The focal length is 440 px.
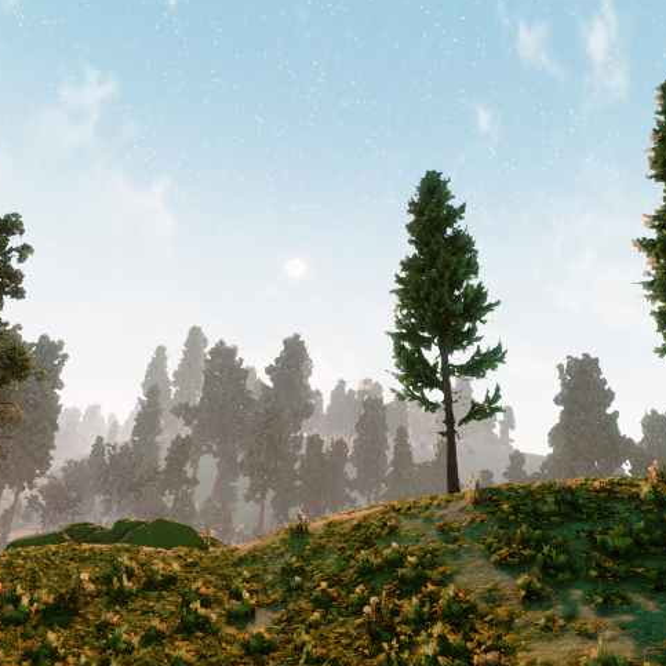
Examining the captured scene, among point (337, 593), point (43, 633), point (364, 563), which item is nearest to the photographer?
point (43, 633)

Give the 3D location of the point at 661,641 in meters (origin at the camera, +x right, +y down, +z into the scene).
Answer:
(4.37, 4.15, 6.02)

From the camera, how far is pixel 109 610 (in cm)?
918

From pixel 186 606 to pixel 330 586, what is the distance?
367 cm

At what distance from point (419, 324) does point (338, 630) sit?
1511cm

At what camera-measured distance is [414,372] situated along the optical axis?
17846 mm

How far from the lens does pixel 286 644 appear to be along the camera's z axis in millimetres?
8643

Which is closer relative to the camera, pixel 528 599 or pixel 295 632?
pixel 528 599

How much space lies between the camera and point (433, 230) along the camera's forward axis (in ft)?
73.0

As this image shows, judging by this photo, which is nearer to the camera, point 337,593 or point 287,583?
point 337,593

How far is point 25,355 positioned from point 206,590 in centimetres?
2698

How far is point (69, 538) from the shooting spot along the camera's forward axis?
17257 millimetres

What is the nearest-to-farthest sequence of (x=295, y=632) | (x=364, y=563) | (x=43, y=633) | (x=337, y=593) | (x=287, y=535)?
(x=43, y=633), (x=295, y=632), (x=337, y=593), (x=364, y=563), (x=287, y=535)

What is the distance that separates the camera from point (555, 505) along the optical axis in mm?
11756

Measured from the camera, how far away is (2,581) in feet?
31.2

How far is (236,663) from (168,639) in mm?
1713

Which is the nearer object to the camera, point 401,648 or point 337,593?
point 401,648

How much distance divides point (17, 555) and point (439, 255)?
19.7 metres

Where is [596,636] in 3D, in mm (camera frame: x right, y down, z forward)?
(3855, 4489, 6580)

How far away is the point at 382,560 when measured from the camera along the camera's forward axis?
12096 millimetres

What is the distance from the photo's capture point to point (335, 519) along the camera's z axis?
54.8ft

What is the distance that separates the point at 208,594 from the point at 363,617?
4131 millimetres

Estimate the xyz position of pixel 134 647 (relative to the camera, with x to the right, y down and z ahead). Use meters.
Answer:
(-3.65, 5.77, 7.70)
